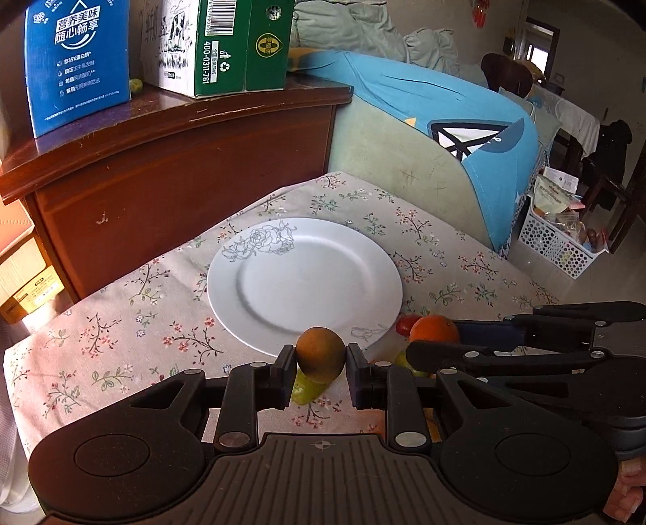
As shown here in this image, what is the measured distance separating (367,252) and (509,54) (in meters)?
2.96

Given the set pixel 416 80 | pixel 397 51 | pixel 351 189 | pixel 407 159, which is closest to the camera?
pixel 416 80

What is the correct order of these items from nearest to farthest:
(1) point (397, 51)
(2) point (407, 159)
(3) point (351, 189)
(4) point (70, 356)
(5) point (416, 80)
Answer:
(4) point (70, 356) → (5) point (416, 80) → (2) point (407, 159) → (3) point (351, 189) → (1) point (397, 51)

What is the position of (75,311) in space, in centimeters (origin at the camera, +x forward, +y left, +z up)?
(24.6, 27.3, -3.6)

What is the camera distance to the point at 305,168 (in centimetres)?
47.3

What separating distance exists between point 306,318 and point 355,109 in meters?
0.36

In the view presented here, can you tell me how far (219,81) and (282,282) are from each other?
23.0 cm

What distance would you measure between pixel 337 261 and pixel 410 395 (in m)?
0.27

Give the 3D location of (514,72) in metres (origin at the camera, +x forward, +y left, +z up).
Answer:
(1.284, -1.207, 1.308)

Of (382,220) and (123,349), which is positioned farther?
(382,220)

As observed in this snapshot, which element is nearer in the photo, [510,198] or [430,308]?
[430,308]

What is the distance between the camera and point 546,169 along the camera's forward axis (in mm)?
1089

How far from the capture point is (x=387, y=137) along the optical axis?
0.43 m

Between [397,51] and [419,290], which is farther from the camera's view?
[397,51]

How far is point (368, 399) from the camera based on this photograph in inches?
3.96

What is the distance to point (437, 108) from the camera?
1.156 feet

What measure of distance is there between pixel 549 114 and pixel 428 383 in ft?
6.75

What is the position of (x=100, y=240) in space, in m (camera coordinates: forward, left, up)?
(0.259, 0.242, 0.042)

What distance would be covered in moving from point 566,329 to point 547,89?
2.56 meters

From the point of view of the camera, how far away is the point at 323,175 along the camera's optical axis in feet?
1.72

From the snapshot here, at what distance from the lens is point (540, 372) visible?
0.10 m

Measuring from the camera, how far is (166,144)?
0.26m

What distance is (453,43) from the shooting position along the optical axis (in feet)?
3.04
